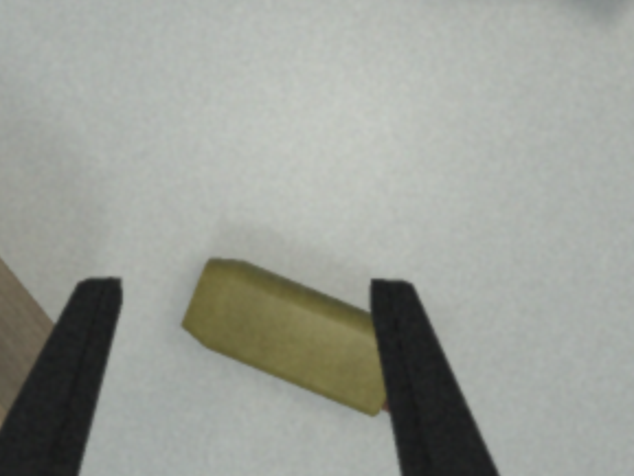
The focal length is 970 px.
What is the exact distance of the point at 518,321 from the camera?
192mm

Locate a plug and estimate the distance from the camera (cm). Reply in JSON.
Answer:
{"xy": [288, 332], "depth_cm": 18.1}

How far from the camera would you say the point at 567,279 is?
190mm

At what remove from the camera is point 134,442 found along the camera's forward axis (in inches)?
7.74

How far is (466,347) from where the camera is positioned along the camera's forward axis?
0.632 feet

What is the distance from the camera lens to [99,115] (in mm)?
187

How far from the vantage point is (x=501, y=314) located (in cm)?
19.2

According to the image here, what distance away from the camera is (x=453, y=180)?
0.188 metres
